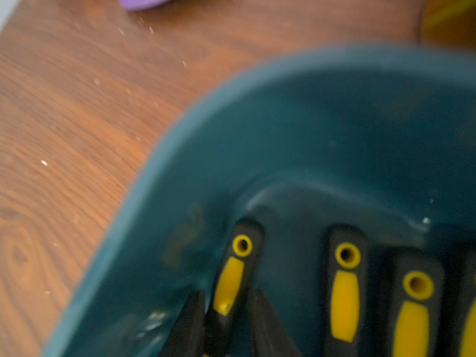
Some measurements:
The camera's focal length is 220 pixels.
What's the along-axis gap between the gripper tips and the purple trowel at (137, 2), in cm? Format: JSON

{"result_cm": 15}

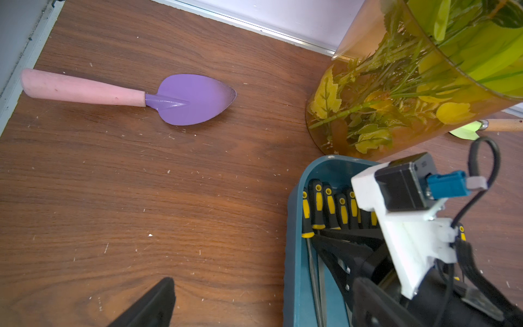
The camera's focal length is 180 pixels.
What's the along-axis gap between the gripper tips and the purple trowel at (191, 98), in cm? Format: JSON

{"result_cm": 21}

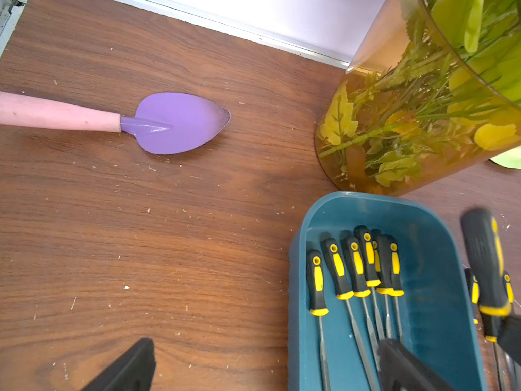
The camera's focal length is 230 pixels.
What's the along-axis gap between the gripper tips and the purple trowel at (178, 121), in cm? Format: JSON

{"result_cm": 21}

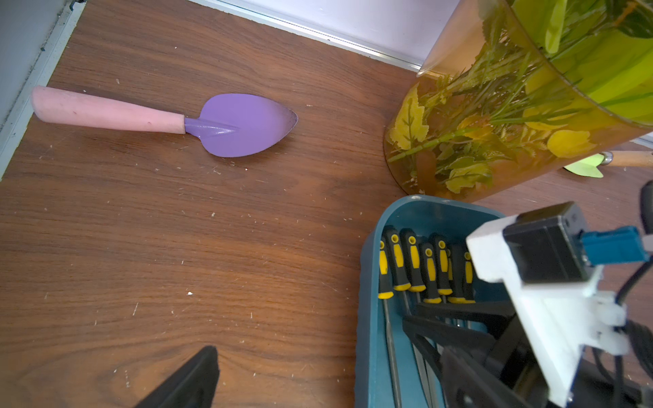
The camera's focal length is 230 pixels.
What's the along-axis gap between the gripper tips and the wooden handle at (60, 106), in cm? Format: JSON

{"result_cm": 15}

